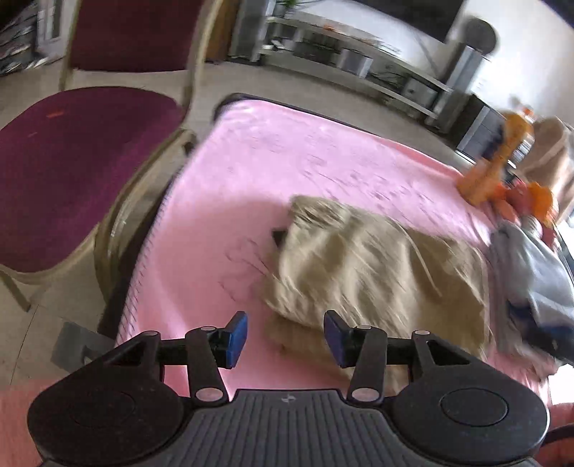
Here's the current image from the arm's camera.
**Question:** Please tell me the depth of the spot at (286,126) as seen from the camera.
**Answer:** 483 millimetres

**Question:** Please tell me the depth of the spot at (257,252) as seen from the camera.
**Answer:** 291 millimetres

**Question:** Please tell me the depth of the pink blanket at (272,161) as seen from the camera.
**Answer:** 399 millimetres

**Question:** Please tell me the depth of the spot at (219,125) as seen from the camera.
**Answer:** 431 millimetres

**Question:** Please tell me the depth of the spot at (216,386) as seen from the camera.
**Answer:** 63 millimetres

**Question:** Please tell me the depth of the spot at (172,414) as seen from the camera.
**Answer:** 51 millimetres

